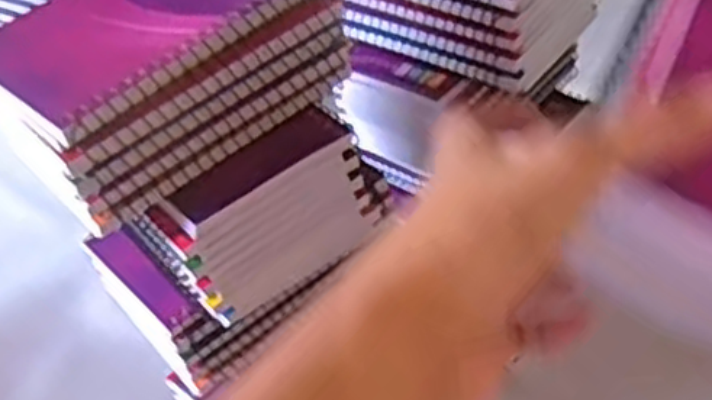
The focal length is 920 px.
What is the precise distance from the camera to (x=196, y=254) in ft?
1.249

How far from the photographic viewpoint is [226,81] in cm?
36.8

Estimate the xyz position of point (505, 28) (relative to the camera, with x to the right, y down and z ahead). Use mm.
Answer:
(75, -86, 459)

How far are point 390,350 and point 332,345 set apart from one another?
0.048ft

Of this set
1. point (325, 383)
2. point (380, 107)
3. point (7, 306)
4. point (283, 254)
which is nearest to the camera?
point (325, 383)

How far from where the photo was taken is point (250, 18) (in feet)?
1.209

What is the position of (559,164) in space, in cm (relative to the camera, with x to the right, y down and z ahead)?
(5.3, -0.9, 23.5)

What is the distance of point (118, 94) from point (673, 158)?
0.658 feet

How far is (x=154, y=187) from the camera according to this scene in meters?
0.374

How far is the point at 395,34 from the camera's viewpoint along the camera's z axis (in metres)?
0.510

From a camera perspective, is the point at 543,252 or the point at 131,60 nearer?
the point at 543,252

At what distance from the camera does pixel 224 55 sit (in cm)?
36.2

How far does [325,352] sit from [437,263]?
0.118 feet

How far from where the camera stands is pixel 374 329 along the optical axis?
0.216 meters

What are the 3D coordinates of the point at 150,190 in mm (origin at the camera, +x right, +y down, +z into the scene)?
(-81, -3, 373)

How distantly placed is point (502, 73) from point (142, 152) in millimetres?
202

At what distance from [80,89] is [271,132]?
0.277 ft

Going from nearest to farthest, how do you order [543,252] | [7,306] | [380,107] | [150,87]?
[543,252] → [150,87] → [380,107] → [7,306]

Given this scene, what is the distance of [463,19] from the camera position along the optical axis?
1.548 feet

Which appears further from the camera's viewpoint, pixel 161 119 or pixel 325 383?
pixel 161 119

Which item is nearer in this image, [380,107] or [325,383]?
[325,383]

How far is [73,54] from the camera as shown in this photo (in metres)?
0.358

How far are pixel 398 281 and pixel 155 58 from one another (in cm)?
17.5
